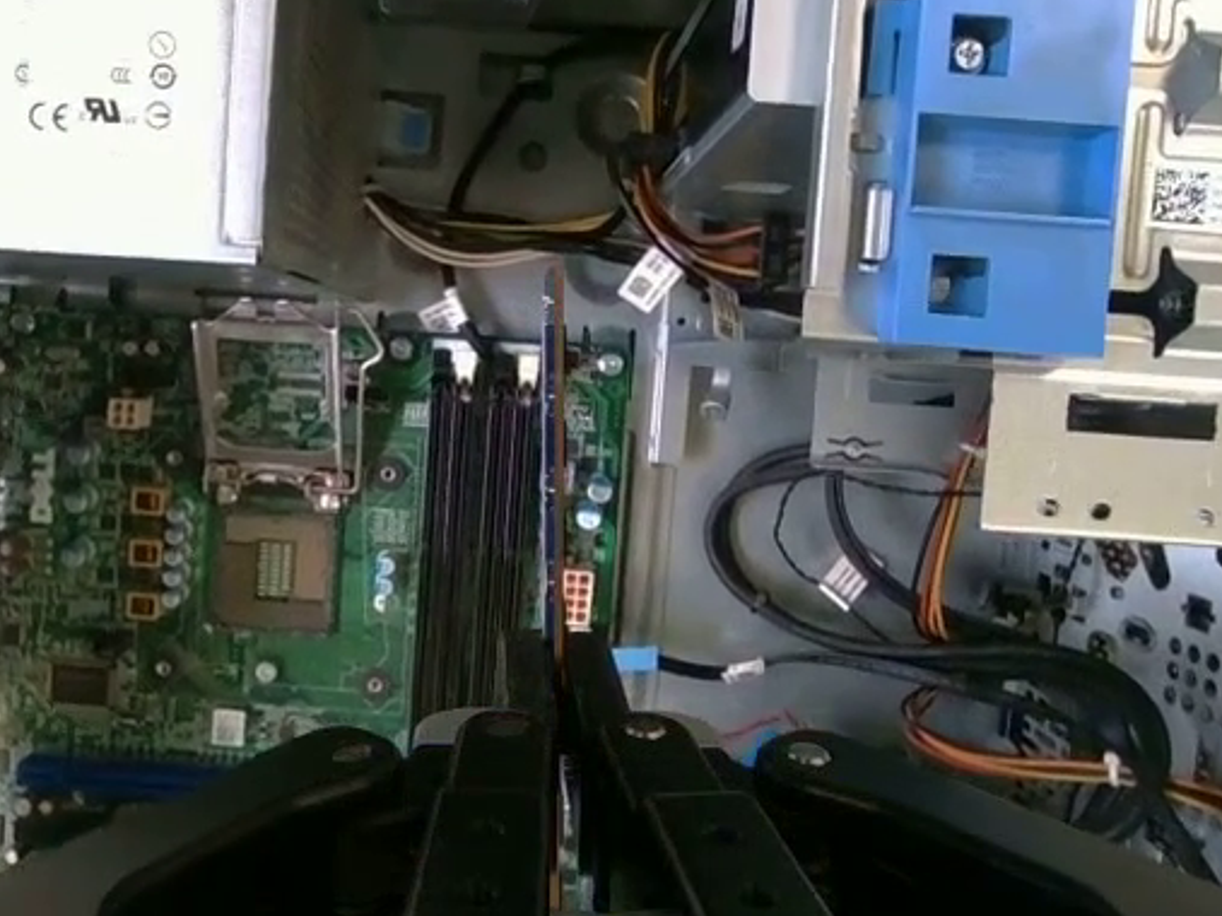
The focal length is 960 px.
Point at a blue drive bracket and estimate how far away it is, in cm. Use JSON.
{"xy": [1003, 15], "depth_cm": 17.0}
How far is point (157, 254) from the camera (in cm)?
18.5
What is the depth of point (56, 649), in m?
0.336
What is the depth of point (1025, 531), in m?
0.184
